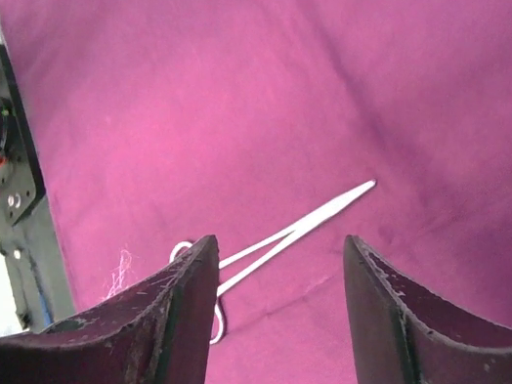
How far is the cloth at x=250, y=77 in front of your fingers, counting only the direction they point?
139mm
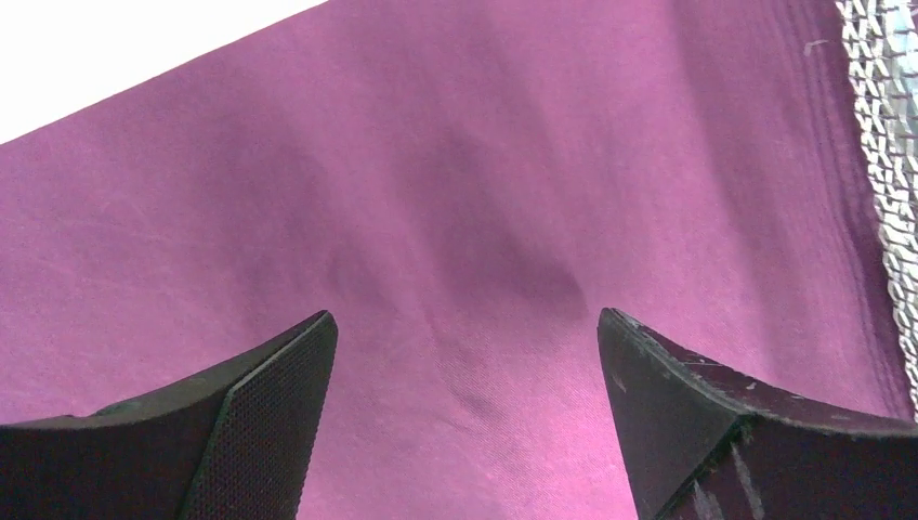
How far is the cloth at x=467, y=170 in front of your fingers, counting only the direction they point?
37mm
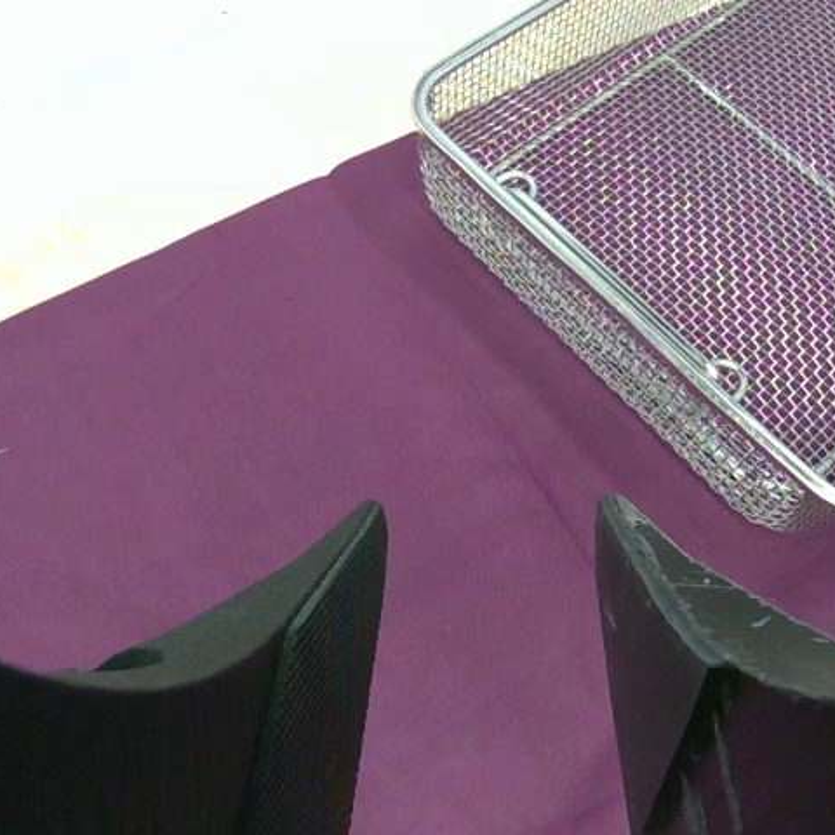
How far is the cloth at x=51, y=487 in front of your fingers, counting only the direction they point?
91mm
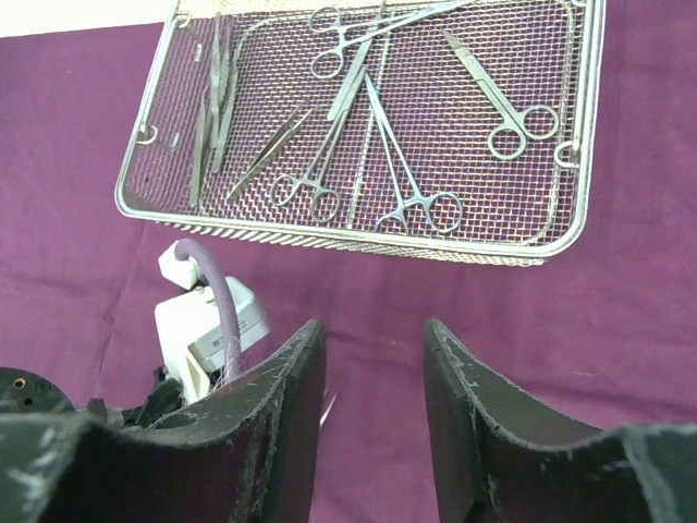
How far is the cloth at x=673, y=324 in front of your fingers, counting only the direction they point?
79mm
